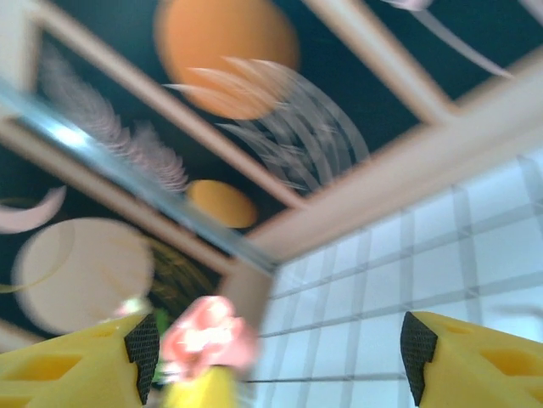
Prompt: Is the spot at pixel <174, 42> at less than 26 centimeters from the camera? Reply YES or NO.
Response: NO

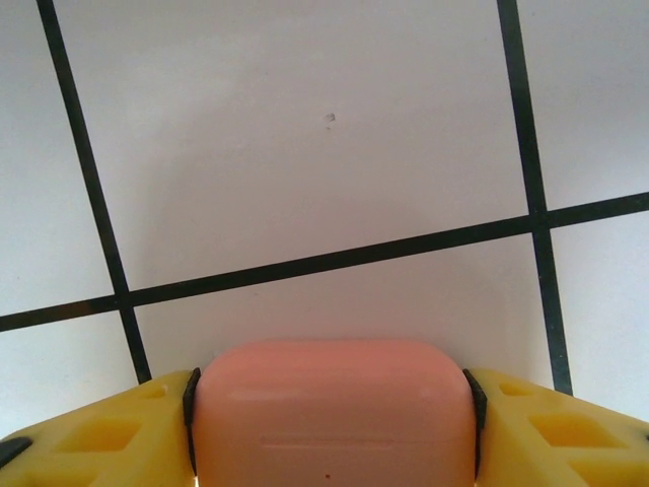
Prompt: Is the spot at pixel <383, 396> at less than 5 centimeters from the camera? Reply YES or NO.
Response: NO

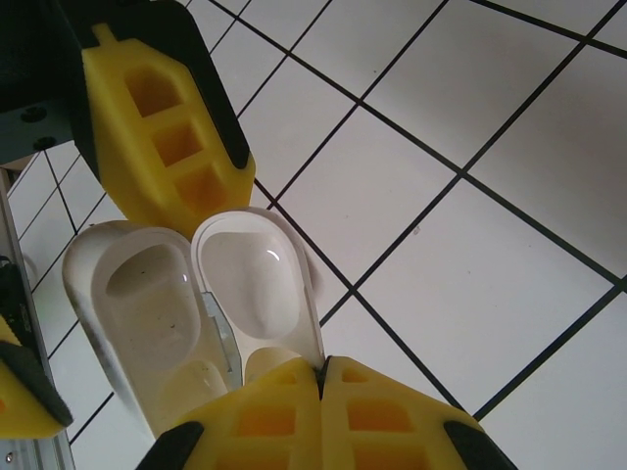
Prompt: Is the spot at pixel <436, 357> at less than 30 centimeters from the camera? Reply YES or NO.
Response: YES

